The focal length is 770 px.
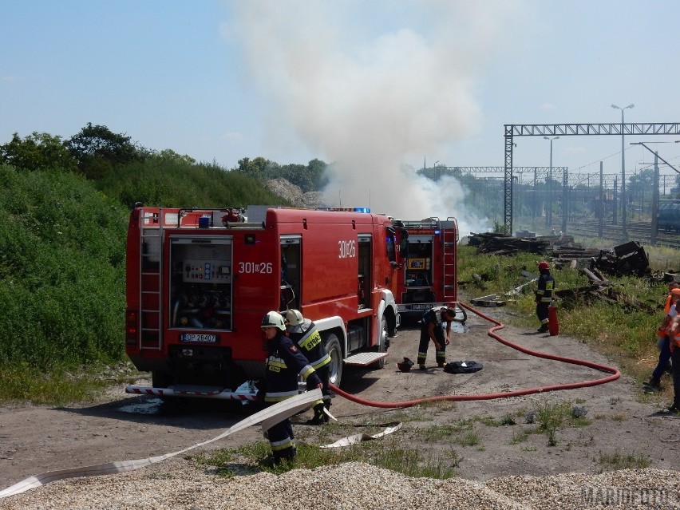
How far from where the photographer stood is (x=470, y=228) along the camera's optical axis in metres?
68.4

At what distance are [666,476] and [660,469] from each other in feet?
1.67

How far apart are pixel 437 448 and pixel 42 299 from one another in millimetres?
8219

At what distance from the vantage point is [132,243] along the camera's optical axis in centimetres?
1020

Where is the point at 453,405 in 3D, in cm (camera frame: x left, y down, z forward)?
(-161, 213, 1097)

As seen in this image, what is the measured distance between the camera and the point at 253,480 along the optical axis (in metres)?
6.66

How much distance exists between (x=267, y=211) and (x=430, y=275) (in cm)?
1050

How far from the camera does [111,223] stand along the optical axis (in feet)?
67.8

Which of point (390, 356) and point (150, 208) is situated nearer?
point (150, 208)

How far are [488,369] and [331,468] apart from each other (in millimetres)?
7513

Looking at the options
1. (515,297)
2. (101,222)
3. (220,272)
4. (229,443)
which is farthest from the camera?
(515,297)

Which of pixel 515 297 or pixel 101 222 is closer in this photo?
pixel 101 222

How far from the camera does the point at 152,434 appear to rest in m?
8.88

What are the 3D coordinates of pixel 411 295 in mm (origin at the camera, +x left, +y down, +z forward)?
(-1821, 1038, 19719)

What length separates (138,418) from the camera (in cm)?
987

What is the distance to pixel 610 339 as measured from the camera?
53.2 feet

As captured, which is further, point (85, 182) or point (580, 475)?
point (85, 182)

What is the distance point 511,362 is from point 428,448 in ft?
21.5

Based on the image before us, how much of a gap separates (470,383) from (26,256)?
9.16m

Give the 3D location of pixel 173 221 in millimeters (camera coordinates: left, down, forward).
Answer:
(2315, -466, 10758)

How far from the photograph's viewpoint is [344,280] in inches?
472

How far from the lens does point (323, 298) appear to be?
36.5ft

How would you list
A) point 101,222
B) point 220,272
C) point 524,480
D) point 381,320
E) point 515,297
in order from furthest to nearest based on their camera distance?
point 515,297 → point 101,222 → point 381,320 → point 220,272 → point 524,480
